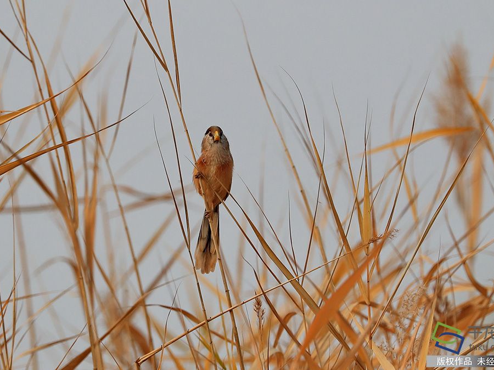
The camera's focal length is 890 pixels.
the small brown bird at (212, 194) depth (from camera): 94.6cm
